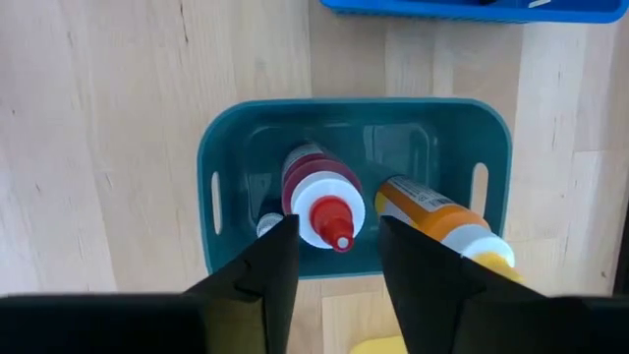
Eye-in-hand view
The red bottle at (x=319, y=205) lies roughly 0.5 inches from the fingertips.
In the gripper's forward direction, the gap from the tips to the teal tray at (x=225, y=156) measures 3.0 inches.
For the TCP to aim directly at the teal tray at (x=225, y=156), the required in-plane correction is 2.4 inches to the left and 0.1 inches up.
